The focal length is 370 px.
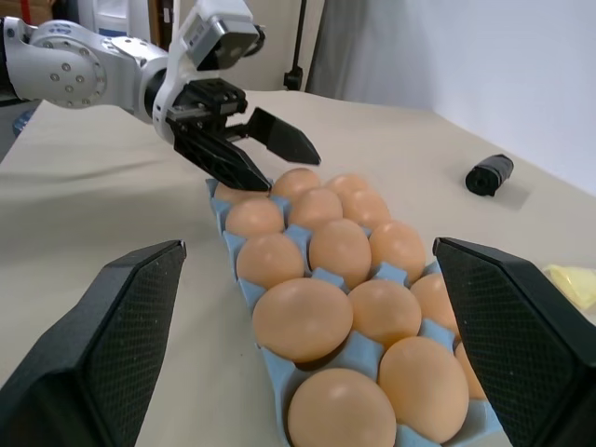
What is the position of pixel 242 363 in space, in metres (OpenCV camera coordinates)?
(-0.030, 0.086, 0.224)

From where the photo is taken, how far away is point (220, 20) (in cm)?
24.3

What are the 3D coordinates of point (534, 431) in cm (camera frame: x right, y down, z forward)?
(4.2, 3.6, 6.3)

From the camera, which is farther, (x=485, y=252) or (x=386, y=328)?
(x=386, y=328)

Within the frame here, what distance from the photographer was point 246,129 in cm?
33.4

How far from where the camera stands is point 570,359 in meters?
0.056

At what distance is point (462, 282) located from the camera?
0.293ft

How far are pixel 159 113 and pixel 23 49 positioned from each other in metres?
0.110

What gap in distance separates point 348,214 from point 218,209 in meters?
0.103

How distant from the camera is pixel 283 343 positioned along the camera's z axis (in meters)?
0.178

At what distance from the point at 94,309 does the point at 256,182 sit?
215 millimetres

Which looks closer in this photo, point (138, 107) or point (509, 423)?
point (509, 423)

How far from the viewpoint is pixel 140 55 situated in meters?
0.304

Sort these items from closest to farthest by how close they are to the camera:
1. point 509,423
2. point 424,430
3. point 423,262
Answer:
1. point 509,423
2. point 424,430
3. point 423,262

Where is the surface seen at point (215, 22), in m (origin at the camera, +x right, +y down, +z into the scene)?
(-0.051, -0.133, 0.242)

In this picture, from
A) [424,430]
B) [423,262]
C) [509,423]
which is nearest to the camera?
[509,423]

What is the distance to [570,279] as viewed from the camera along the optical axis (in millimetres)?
335

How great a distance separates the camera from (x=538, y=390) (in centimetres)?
6.2

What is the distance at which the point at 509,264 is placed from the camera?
7.4 cm

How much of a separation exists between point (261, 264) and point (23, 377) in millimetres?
164

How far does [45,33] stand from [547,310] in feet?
1.179

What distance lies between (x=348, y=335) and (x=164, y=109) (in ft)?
0.701
